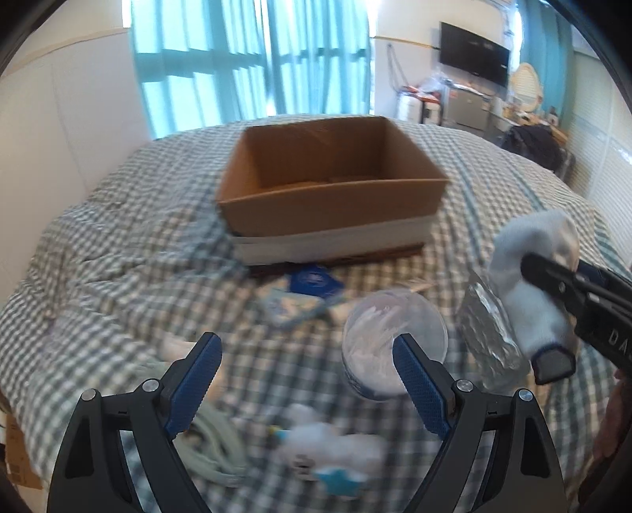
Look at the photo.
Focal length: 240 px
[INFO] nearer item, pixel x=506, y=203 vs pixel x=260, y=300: pixel x=260, y=300
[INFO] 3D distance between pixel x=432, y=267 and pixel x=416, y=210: 86 mm
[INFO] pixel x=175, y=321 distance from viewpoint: 218 mm
